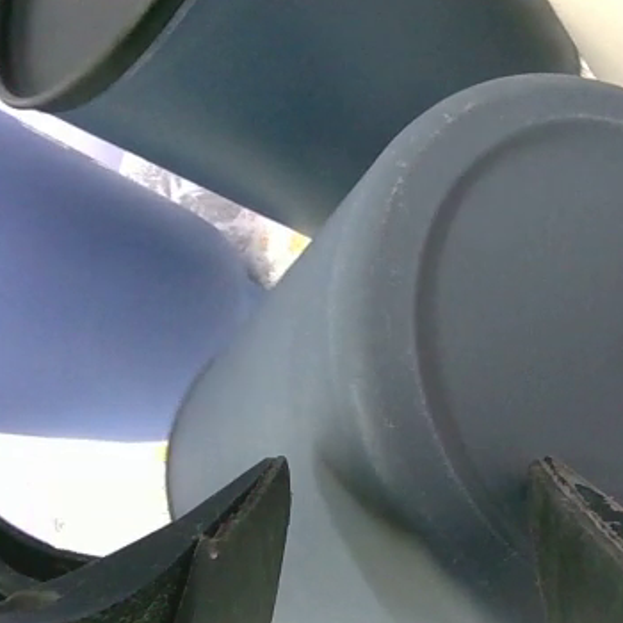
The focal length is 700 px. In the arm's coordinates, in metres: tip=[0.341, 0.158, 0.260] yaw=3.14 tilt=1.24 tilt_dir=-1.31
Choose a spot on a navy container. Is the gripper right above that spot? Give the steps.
Navy container: pixel (25, 294)
Going straight down, the gripper lands at: (407, 470)
Gap right in the image ≈ -0.330 m
Gap up in the image ≈ 0.145 m
Image right, in the arm's axes = (cos(yaw), sin(yaw)) = (cos(3.14), sin(3.14)) = (-1.000, 0.002)
Image up, in the arm's axes = (-sin(yaw), cos(yaw)) = (-0.002, -1.000)
Move = gap right · image right + gap up · image up = -0.330 · (-1.000, 0.002) + 0.145 · (-0.002, -1.000) = (0.330, -0.146) m
Goal = tip + move = (0.341, 0.158) + (0.330, -0.146) = (0.671, 0.012) m
Distance to move = √(0.330² + (-0.146)²) = 0.361 m
Lined up (within 0.02 m)? 0.361 ≥ 0.02, so no
